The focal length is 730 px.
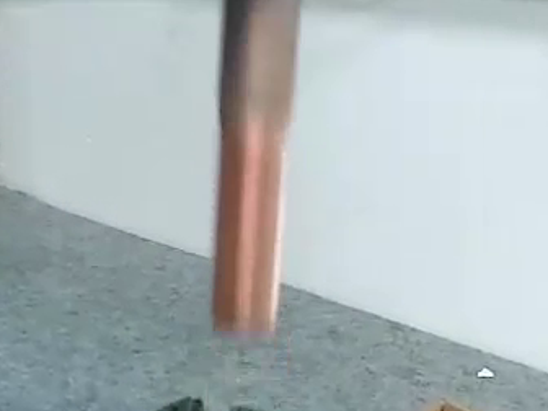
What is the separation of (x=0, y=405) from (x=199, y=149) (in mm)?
282

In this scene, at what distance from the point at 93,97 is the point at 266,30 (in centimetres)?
59.6

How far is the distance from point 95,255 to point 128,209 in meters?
0.075

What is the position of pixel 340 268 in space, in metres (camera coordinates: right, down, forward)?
(0.050, 0.047, 0.551)

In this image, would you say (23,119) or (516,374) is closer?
(516,374)

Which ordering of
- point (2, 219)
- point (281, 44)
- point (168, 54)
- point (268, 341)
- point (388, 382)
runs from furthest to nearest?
point (2, 219) > point (168, 54) > point (268, 341) > point (388, 382) > point (281, 44)

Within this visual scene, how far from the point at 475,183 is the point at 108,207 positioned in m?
0.354

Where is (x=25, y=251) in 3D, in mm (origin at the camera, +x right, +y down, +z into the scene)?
(-207, 39, 609)

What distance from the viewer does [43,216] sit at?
69.3 centimetres

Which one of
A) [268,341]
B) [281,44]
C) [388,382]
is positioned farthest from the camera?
[268,341]

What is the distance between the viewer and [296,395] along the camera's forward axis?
422 millimetres

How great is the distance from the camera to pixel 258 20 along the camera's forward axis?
0.104m

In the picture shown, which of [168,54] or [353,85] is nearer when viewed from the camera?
[353,85]

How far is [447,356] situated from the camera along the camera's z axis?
48.2cm

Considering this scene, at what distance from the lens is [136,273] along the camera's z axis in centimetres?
58.2

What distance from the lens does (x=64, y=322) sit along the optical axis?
0.492m

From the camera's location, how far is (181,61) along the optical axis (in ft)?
1.984

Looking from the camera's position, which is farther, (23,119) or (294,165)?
(23,119)

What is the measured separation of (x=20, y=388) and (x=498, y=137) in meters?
0.324

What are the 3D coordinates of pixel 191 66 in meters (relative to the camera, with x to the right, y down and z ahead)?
(-0.066, -0.110, 0.600)

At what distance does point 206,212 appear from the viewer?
0.622m

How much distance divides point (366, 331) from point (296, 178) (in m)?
0.130

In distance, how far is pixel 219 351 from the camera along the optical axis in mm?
467
